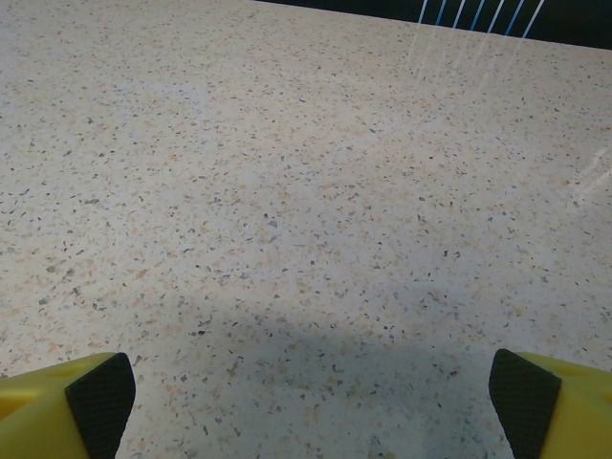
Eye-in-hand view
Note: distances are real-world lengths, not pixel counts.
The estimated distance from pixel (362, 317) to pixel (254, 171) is 11cm.
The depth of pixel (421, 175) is 24cm.
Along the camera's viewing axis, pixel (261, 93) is 28cm out.
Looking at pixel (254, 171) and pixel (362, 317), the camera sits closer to pixel (362, 317).
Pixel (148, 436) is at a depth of 14cm.
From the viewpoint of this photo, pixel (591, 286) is 20cm away.
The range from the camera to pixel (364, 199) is 22cm.
